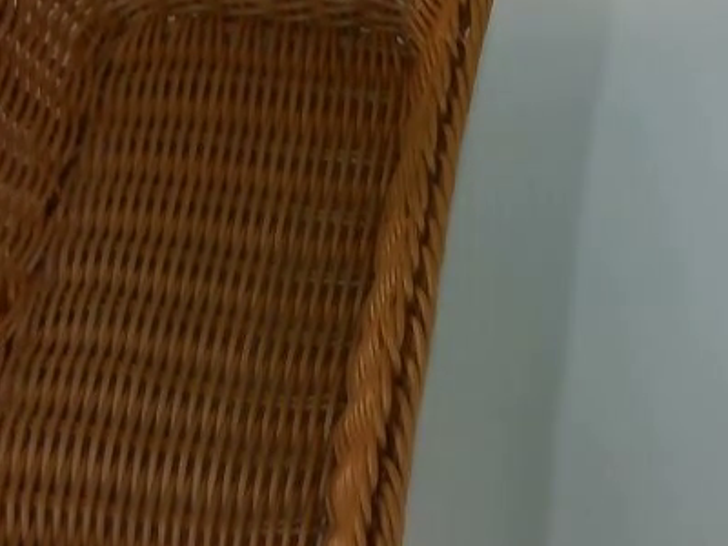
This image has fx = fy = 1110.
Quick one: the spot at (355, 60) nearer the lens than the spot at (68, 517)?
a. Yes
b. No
b. No
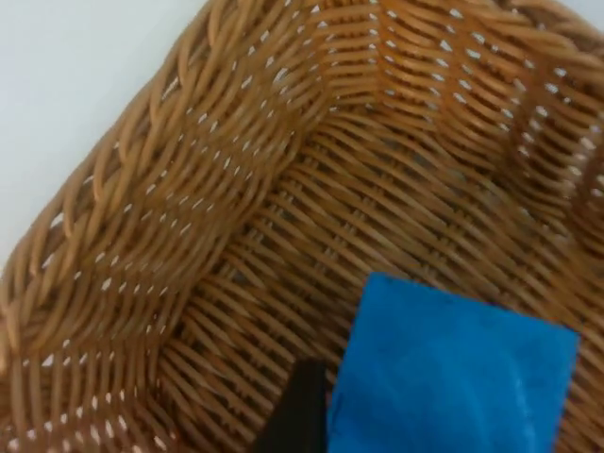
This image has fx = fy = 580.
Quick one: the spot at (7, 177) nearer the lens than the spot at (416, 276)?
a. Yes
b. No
b. No
